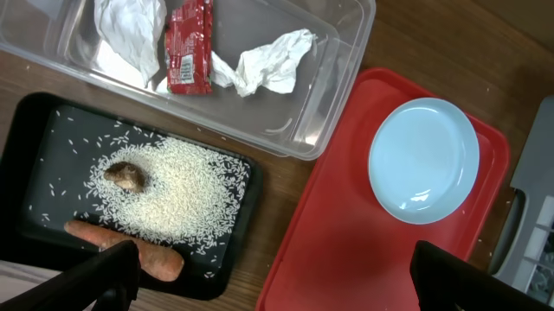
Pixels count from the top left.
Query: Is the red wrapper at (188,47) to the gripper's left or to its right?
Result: Left
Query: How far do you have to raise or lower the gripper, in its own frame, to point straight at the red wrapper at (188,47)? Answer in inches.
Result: Up 1.7 inches
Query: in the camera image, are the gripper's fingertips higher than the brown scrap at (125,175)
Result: No
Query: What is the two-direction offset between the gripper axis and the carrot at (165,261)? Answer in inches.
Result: Left 5.2 inches, down 7.4 inches
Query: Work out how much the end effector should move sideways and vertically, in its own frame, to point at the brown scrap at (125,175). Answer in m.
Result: Left 0.173 metres, down 0.088 metres
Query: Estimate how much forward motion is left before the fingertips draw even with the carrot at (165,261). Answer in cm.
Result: 17.3 centimetres
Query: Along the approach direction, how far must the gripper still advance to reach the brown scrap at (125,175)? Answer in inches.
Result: 8.1 inches
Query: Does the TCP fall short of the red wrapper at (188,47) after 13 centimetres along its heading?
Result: Yes
